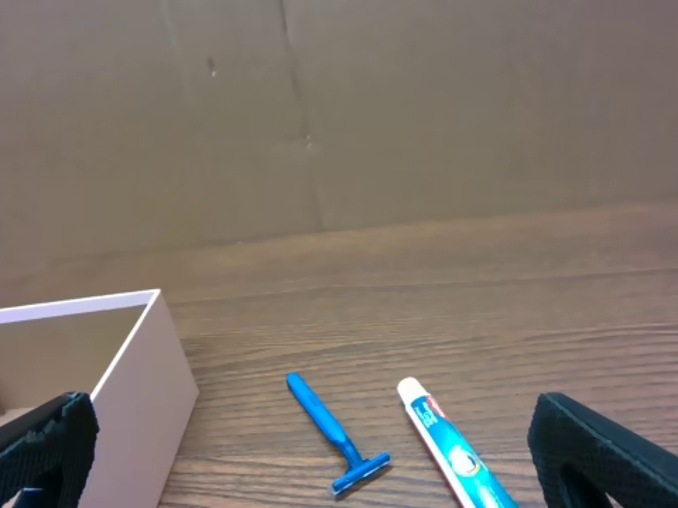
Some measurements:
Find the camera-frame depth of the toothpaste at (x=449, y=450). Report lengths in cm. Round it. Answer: That's 28 centimeters.
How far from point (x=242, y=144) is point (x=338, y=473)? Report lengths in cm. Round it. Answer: Straight line: 43 centimeters.
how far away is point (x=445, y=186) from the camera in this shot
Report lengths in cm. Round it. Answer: About 61 centimeters.
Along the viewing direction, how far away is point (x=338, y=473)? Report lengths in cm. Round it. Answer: Its depth is about 30 centimeters.
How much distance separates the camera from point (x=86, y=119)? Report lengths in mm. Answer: Looks like 588 millimeters.
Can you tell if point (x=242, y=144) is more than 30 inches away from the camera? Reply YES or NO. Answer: NO.
